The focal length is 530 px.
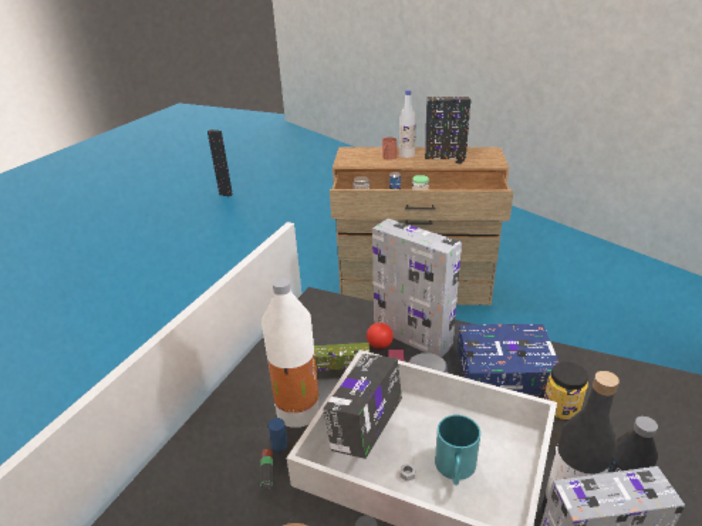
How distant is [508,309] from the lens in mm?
2792

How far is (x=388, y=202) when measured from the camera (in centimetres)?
232.3

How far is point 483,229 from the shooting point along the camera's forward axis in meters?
2.521

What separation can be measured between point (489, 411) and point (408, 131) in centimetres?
174.4

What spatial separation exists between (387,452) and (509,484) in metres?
0.222

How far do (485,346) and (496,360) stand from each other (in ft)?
0.159

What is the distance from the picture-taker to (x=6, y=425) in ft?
7.370

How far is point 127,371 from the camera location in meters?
0.940

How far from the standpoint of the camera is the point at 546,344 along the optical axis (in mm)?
1124

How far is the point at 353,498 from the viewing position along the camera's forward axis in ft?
2.830

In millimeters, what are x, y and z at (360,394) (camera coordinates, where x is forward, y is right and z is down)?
(905, 17, 225)

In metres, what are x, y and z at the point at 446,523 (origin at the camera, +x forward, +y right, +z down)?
(0.790, 0.147, 0.397)

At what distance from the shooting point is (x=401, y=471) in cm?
92.1

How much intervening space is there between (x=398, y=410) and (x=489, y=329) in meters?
0.285
